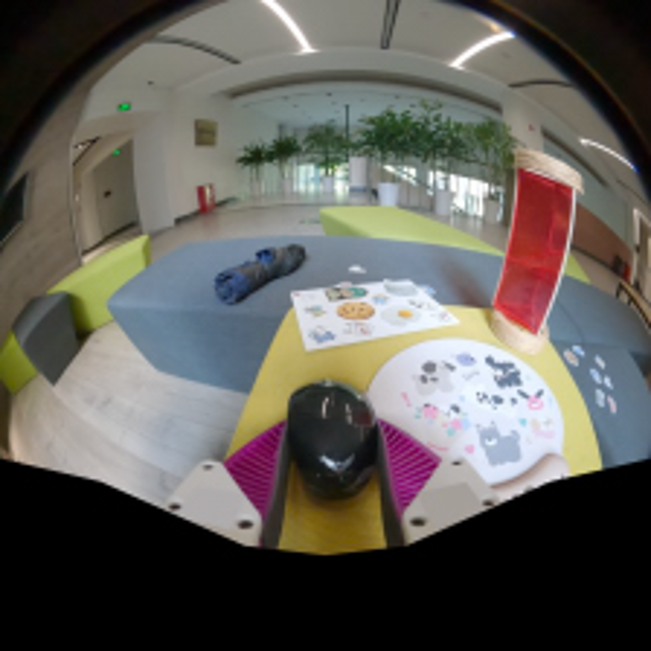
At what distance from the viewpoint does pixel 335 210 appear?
4.256ft

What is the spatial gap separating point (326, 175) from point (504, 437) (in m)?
6.14

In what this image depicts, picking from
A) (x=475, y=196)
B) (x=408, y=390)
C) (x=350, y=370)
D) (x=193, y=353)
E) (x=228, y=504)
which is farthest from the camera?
(x=475, y=196)

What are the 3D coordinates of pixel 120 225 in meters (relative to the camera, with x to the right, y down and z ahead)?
(-5.516, -2.672, 4.656)

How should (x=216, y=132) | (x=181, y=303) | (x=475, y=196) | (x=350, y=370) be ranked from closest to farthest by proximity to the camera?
(x=350, y=370), (x=181, y=303), (x=475, y=196), (x=216, y=132)

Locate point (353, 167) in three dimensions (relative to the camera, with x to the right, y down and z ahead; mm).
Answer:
(547, -3185, 4413)

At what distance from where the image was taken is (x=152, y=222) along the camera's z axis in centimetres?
391.9

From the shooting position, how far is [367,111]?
4167mm

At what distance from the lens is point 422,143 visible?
9.658ft

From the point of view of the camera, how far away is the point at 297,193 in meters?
5.48

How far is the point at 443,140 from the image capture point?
2816mm

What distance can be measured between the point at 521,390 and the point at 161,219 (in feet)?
17.98

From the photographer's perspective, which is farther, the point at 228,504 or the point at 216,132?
the point at 216,132

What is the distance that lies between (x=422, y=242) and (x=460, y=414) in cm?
69.2

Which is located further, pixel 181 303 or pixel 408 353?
pixel 181 303

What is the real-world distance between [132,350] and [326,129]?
613.2 centimetres

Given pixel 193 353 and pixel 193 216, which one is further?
pixel 193 216

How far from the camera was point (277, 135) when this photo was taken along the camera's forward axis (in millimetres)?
5074

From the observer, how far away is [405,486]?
8.2cm

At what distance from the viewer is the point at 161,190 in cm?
355.8

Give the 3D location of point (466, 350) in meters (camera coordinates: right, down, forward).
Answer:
(0.174, 0.032, 0.281)

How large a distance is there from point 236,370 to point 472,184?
4.84 metres

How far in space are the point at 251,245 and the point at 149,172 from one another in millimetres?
4896
